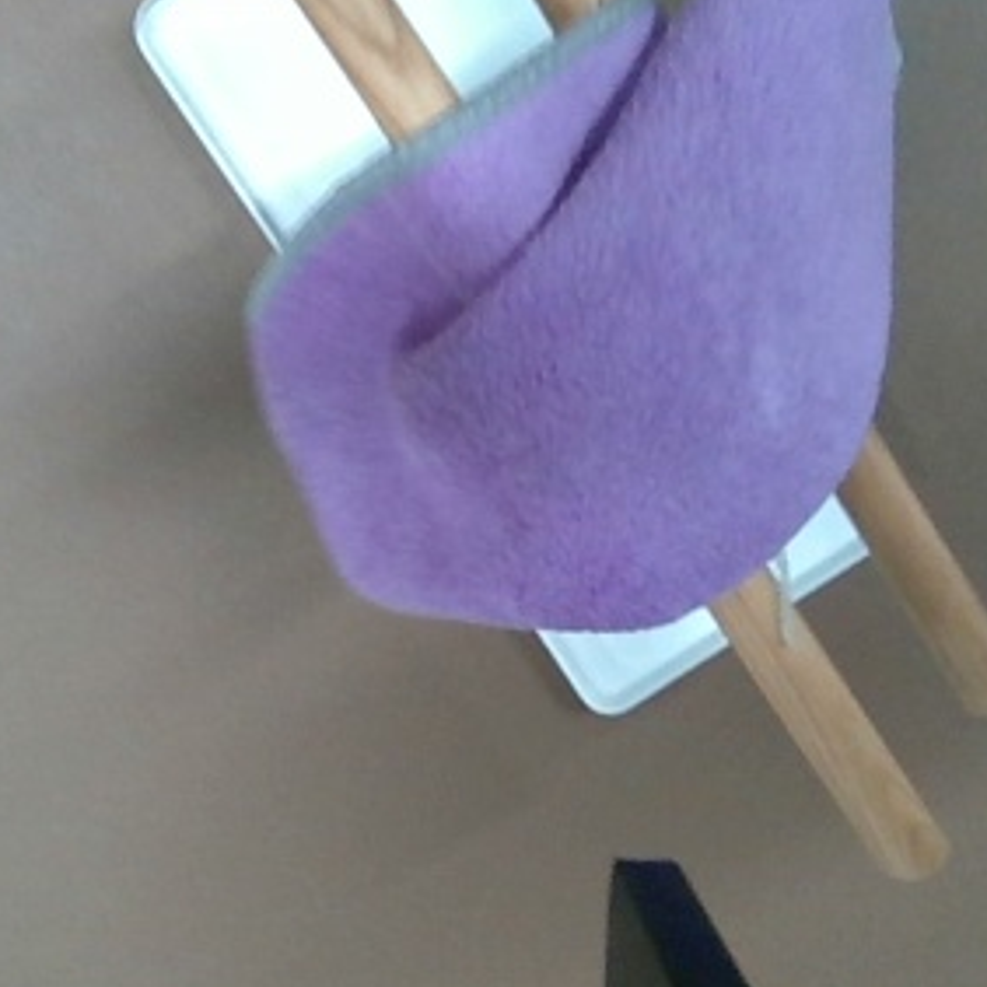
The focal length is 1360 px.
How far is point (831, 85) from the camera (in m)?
0.242
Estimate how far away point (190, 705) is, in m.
0.397
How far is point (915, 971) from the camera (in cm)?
43.1
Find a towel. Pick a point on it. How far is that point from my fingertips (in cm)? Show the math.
Where the fingertips would meet: pixel (216, 937), depth: about 16.4 cm
Towel: pixel (575, 341), depth: about 23.8 cm
Ahead = object depth - fingertip depth = 23.8 - 16.4 = 7.4 cm
Right of the fingertips: about 5.8 cm
Down from the fingertips: about -7.7 cm
Straight-line distance = sqrt(ahead^2 + right^2 + down^2) = sqrt(7.4^2 + 5.8^2 + (-7.7)^2) = 12.2 cm
